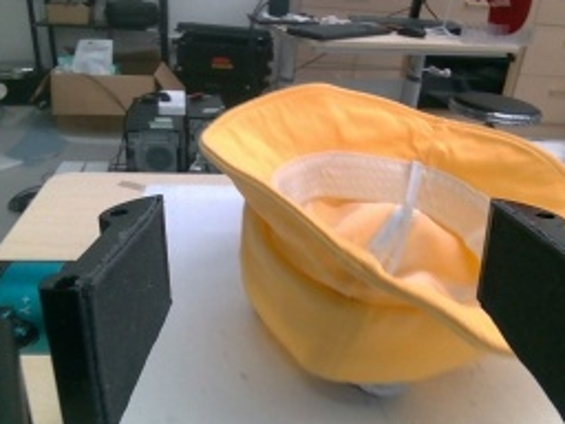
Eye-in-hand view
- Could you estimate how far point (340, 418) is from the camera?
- About 0.2 metres
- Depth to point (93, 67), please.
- About 2.3 metres
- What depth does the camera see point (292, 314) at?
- About 0.2 metres
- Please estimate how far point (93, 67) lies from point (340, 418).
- About 2.4 metres
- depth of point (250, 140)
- About 0.3 metres
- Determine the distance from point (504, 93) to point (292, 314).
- About 2.9 metres
